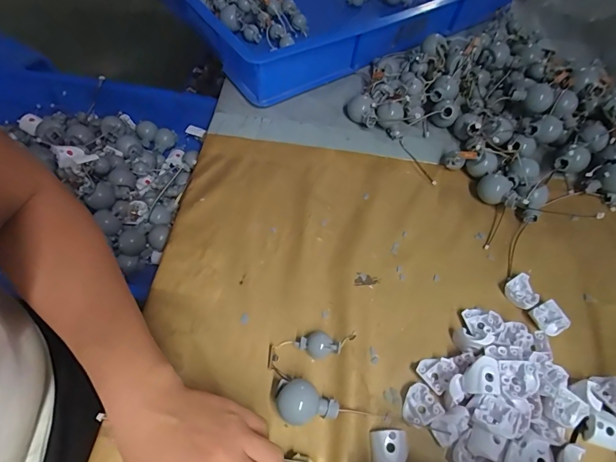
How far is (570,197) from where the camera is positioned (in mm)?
516

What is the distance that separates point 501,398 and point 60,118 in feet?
2.272

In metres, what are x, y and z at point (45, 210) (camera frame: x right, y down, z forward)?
(-0.202, -0.015, 0.310)

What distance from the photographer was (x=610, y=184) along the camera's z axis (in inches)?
19.56

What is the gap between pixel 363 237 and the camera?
1.487 feet

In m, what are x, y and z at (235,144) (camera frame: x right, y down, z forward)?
(-0.098, -0.118, 0.537)

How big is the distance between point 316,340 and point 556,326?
10.06 inches

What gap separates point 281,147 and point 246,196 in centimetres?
9.3

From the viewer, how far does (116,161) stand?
0.601 meters

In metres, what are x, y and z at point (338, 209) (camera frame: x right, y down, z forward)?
(0.037, -0.025, 0.472)

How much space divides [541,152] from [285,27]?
474 millimetres

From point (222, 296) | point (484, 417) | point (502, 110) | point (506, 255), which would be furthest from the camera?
point (502, 110)

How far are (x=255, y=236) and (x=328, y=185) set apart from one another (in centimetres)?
11.2

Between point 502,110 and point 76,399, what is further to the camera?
point 502,110

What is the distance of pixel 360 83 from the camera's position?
631 mm

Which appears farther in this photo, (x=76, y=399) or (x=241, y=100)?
(x=241, y=100)

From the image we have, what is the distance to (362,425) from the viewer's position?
0.341 meters

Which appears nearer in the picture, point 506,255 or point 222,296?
point 222,296

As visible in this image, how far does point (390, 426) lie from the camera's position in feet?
1.122

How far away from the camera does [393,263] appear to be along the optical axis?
0.438 metres

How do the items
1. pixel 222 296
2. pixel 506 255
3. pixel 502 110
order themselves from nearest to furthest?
pixel 222 296, pixel 506 255, pixel 502 110

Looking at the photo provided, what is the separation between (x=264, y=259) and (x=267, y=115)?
0.235m

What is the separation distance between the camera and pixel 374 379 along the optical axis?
369 mm
